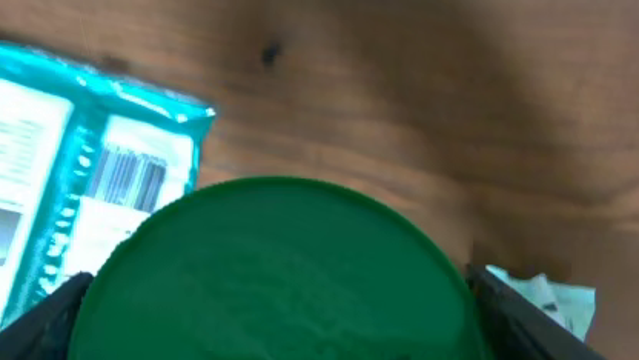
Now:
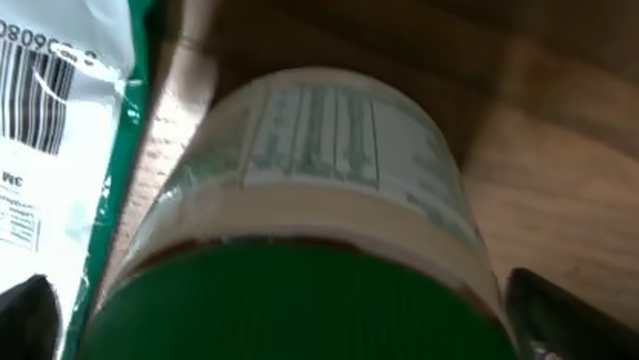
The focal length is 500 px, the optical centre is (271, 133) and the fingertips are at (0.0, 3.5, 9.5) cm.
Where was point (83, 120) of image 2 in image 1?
[167, 191]
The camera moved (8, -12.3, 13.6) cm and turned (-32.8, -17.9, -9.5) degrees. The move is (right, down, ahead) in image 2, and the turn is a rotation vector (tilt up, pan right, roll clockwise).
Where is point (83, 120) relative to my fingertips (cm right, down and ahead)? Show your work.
In image 1: (167, 191)
Lens distortion: small
Without the rotation = (167, 191) rotated by (32.8, 17.9, 9.5) degrees = (343, -119)
Disparity in x = 343 - 83 = 260 px
Pixels from centre = 343 - 271 = 72 px
Depth = (focal length * move right - pixels from centre * move ahead) / disparity = (500 * 8 - 72 * 13.6) / 260 = (4000 - 979.2) / 260 = 3020.8 / 260 = 11.6 cm
Right of the camera = (x - centre x) * depth / focal length = (83 - 271) * 11.6 / 500 = -4.4 cm
Down from the camera = (y - centre y) * depth / focal length = (120 - 133) * 11.6 / 500 = -0.3 cm
From the fingertips = (right, down, depth) - fingertips = (-4.4, -0.3, 11.6) - (0.0, 3.5, 9.5) = (-4.4, -3.8, 2.1) cm
Between the fingers? no
